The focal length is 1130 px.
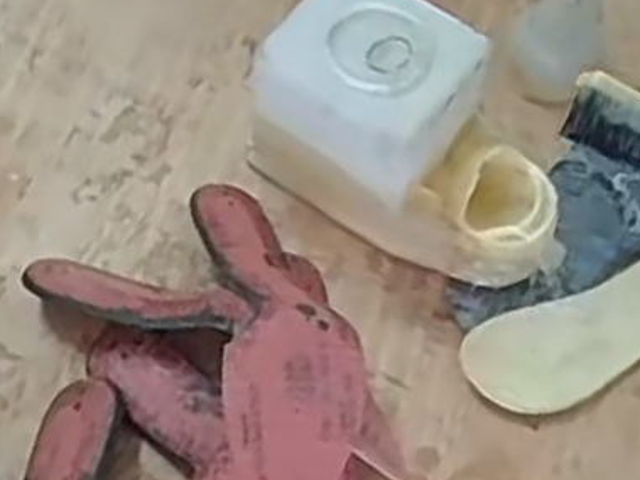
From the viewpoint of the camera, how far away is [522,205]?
739 mm

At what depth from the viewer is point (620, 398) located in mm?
720

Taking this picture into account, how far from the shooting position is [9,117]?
78.9 cm

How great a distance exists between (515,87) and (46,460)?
0.419m

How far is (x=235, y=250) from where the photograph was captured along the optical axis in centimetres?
71.2

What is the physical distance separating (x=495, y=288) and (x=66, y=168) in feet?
0.985

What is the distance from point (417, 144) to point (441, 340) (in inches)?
5.40

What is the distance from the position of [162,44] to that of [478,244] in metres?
0.282

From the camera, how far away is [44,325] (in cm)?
71.4

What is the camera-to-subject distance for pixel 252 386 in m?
0.609

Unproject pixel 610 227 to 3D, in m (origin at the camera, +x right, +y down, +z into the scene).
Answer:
(0.195, -0.009, 0.760)

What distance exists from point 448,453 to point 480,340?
0.074 meters

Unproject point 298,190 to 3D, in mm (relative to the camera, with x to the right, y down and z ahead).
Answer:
(-15, -34, 766)

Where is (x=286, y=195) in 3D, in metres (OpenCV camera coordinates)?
(-0.023, -0.030, 0.768)

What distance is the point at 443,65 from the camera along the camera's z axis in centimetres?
67.6

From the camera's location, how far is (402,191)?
70.0 cm

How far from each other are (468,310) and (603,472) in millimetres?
129

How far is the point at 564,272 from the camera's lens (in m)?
0.760
